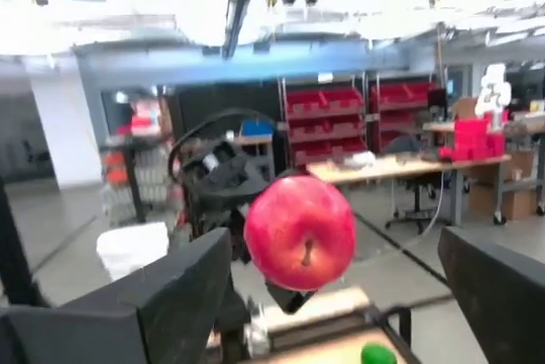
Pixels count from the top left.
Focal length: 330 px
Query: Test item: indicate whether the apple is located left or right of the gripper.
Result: left
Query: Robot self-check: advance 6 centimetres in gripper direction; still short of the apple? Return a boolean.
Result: true
